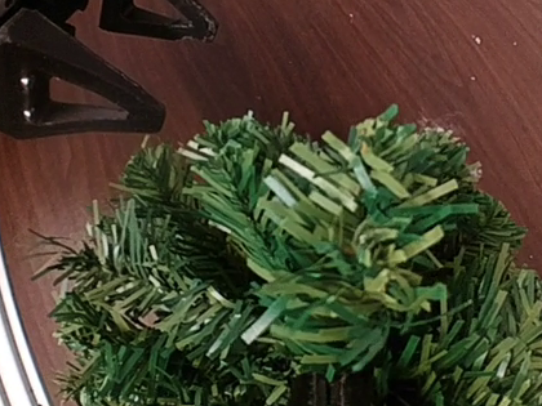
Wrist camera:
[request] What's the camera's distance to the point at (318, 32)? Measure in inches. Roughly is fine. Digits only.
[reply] 16
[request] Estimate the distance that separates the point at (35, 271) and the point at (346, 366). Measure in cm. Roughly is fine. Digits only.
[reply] 34
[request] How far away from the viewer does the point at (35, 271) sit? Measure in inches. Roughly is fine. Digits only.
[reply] 14
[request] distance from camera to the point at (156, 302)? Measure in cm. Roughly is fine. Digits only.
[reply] 13
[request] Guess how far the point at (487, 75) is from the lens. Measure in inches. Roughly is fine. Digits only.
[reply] 16
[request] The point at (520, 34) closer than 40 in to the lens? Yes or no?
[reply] yes
